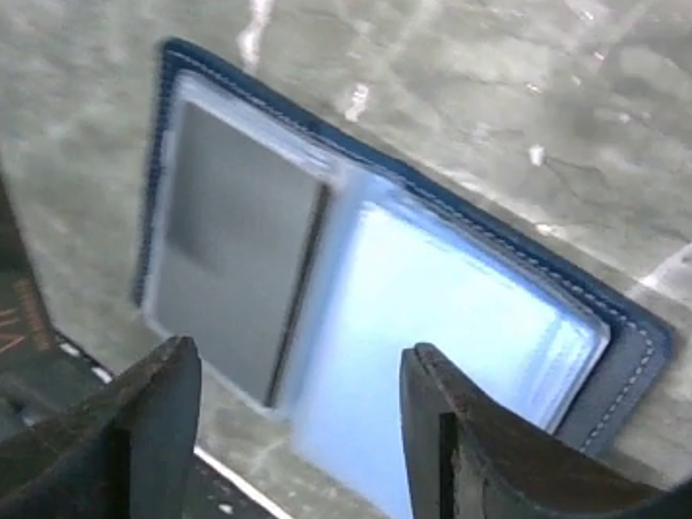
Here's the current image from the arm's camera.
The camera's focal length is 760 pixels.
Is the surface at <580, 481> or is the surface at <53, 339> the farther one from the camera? surface at <53, 339>
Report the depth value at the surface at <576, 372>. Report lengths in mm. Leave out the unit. 177
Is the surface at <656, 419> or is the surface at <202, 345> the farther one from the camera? surface at <202, 345>
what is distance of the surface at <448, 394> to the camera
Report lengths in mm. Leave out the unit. 111
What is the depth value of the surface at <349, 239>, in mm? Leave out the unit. 198
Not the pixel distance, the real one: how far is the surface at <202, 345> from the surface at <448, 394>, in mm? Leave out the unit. 156
